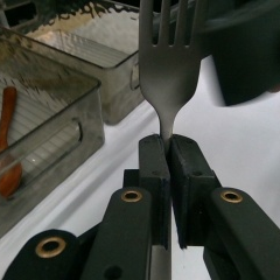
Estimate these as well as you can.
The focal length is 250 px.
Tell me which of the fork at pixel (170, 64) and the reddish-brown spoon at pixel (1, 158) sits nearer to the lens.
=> the fork
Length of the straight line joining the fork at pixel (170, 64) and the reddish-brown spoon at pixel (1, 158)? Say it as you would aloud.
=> fourteen centimetres
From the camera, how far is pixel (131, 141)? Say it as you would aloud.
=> twenty-eight centimetres
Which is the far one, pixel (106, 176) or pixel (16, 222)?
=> pixel (106, 176)
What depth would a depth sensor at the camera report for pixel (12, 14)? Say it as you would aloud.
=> forty centimetres
